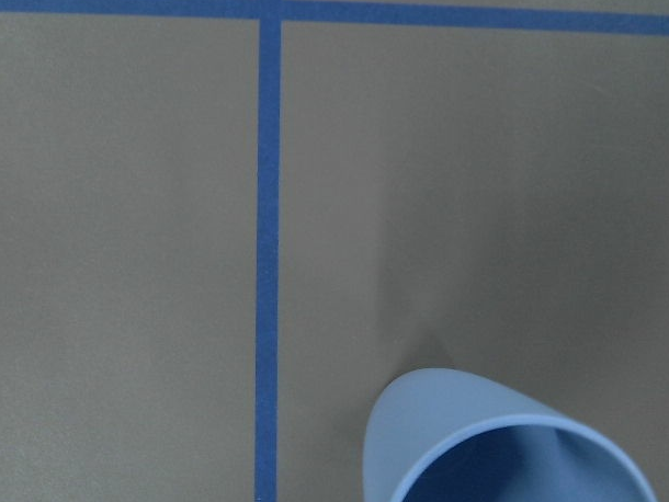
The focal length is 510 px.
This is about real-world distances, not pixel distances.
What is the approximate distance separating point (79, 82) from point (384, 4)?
0.145 m

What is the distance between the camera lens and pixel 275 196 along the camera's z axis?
0.237m

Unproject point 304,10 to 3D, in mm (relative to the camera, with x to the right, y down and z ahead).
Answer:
(-14, -112, 236)

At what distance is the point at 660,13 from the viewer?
247 mm

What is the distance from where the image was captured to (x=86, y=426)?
23.2cm

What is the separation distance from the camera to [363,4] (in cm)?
23.8

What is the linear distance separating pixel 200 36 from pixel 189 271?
10.8 cm

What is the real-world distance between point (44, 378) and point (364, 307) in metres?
0.150

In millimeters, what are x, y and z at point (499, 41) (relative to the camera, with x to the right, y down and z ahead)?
(78, -100, 243)

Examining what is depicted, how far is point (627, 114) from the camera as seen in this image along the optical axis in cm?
24.7

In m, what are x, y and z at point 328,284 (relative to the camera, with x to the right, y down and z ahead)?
(-0.003, 0.016, 0.239)

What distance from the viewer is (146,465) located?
9.23 inches

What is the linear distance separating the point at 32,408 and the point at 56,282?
2.31 inches

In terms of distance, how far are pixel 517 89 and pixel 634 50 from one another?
0.203 feet

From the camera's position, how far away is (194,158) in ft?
0.768

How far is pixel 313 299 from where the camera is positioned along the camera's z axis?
238 mm

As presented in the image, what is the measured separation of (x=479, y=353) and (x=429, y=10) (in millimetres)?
164

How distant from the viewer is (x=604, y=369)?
247mm
